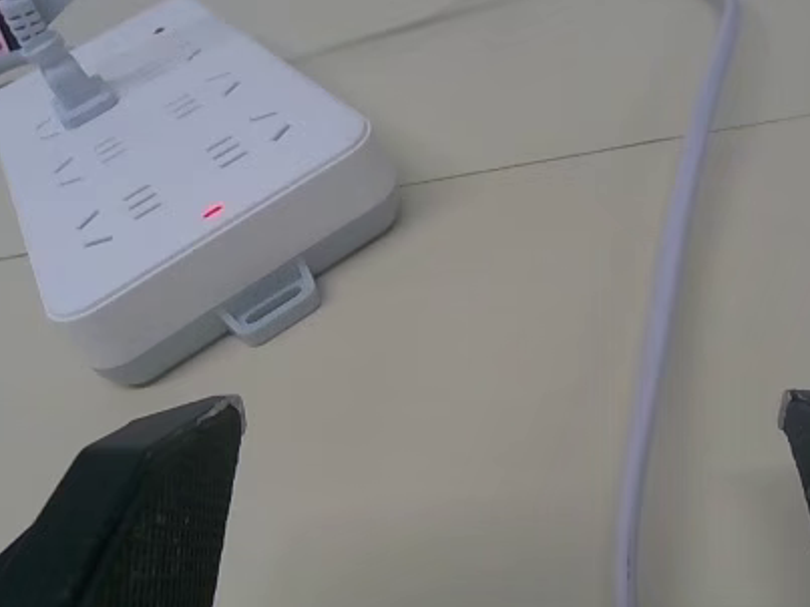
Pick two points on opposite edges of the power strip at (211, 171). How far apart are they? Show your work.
Actual size: about 9.2 cm
Opposite edges: (34, 268), (340, 102)
Apparent size = sqrt((340 - 34)^2 + (268 - 102)^2) = 348 px
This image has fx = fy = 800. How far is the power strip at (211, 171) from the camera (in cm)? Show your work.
Depth = focal length * actual size / apparent size = 800 * 9.2 / 348 = 21.1 cm
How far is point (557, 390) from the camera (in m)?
0.161
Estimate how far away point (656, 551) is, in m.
0.133
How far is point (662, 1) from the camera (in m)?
0.263
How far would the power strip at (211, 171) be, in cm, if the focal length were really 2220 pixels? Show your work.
Depth = focal length * actual size / apparent size = 2220 * 9.2 / 348 = 58.7 cm
